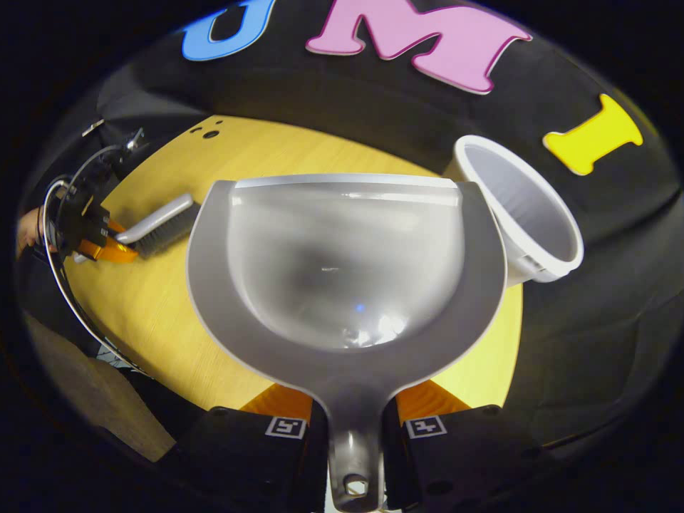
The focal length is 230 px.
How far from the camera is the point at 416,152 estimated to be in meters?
0.49

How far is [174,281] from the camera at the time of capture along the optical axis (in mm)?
305

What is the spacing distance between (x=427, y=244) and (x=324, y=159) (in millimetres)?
443

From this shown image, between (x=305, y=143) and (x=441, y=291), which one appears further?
(x=305, y=143)

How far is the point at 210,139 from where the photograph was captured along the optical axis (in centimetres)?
49.9

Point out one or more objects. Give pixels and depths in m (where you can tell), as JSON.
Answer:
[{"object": "dustpan", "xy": [343, 277], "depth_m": 0.161}, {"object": "bin", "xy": [521, 214]}]

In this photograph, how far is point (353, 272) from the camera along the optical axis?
6.38 inches

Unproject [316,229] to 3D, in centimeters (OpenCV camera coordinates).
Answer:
(-1.8, -2.3, 16.4)

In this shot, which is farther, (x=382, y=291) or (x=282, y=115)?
(x=282, y=115)

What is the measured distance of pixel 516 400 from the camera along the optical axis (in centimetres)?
26.0

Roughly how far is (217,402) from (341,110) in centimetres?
70.6

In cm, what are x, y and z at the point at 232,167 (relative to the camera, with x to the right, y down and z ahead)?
(-26.0, -24.0, 45.7)

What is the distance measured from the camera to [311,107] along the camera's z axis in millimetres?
472

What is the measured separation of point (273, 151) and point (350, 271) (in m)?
0.49

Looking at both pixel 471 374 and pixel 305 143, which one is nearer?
pixel 471 374

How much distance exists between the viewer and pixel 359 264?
0.534 ft

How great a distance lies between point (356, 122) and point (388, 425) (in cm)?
61.2

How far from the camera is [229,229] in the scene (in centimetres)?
15.7
